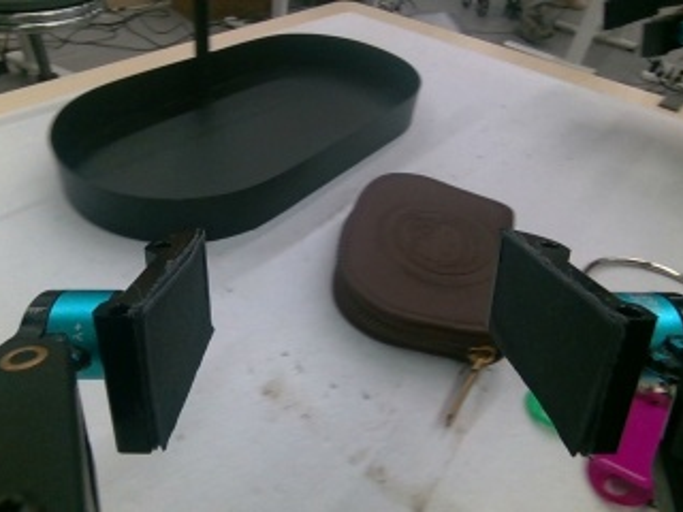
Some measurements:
**Question:** Which one's further back, the spot at [536, 30] or the pouch at [423, 261]?
A. the pouch at [423, 261]
B. the spot at [536, 30]
**Answer:** B

**Question:** Distance from camera to the spot at [632, 60]: does it exceed 670 centimeters?
A. No
B. Yes
**Answer:** A

**Question:** Determine whether the spot at [84, 56] is positioned farther from the camera than the spot at [459, 453].
A. Yes
B. No
**Answer:** A

**Question:** Depth reading at the spot at [590, 54]?
A. 266.4 centimeters
B. 49.5 centimeters
C. 152.0 centimeters
D. 86.8 centimeters
**Answer:** A

